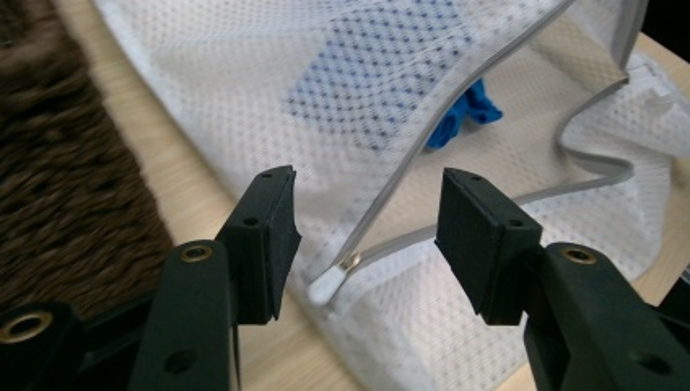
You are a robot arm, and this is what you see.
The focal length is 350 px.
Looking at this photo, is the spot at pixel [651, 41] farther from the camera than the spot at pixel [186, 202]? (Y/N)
Y
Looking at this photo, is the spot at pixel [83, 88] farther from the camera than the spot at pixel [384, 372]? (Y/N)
N
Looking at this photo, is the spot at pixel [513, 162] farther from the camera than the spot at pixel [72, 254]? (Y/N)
Y
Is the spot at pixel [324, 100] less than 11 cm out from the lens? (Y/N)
N
